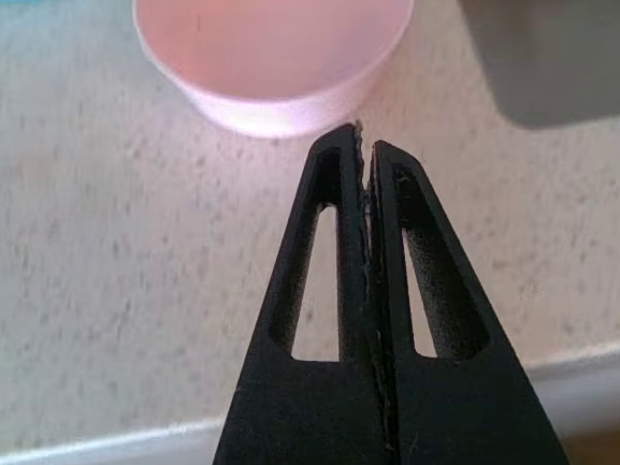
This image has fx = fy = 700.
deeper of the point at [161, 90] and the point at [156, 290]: the point at [161, 90]
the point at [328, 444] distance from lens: 80mm
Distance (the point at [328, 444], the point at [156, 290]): 219mm
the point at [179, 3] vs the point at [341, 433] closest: the point at [341, 433]
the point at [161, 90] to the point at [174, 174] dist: 49mm
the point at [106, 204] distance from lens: 307mm
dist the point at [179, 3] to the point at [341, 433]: 272mm
